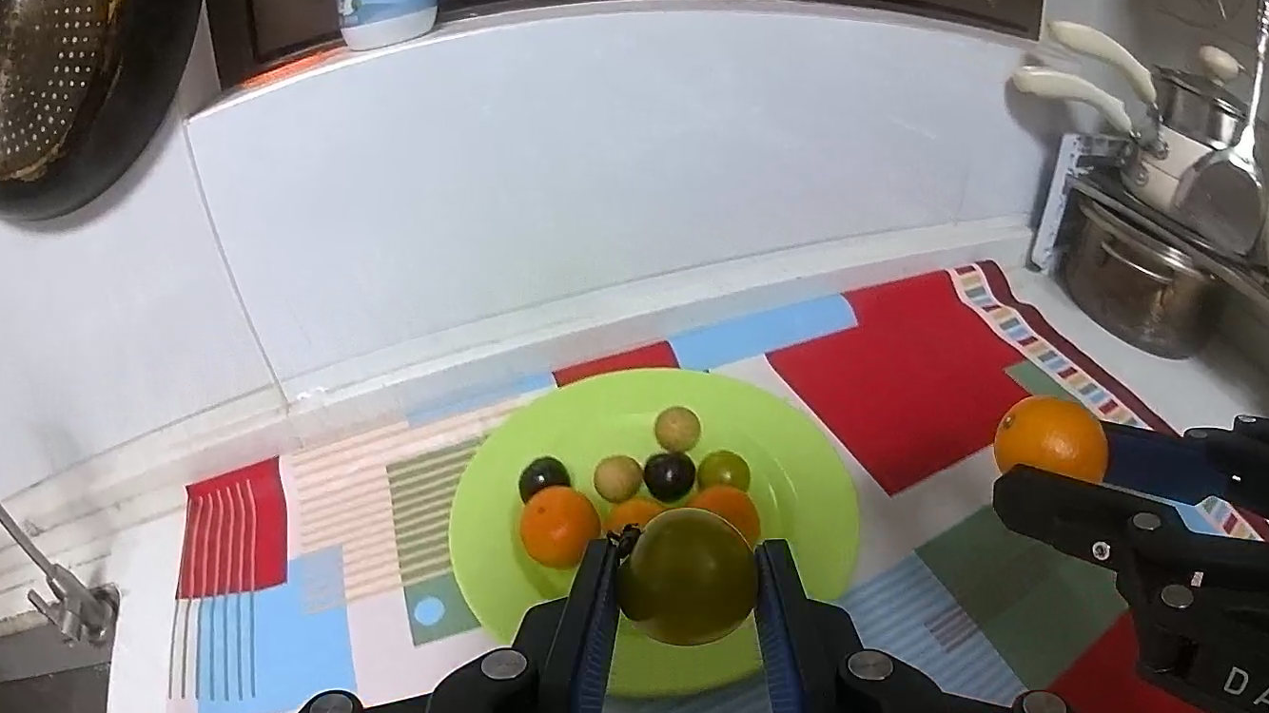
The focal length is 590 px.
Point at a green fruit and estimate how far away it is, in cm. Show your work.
Pixel: (690, 570)
Edge pixels: (658, 640), (724, 521)
Size in the image = sqrt((724 - 658)^2 + (640 - 521)^2) = 136 px
True size ≈ 2.6 cm
Distance = focal length * true size / size in the image = 590 * 2.6 / 136 = 11.3 cm
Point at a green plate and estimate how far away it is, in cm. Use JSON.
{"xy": [800, 485], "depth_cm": 32.1}
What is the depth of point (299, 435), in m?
0.333
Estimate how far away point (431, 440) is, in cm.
35.4
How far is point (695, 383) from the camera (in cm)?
38.0
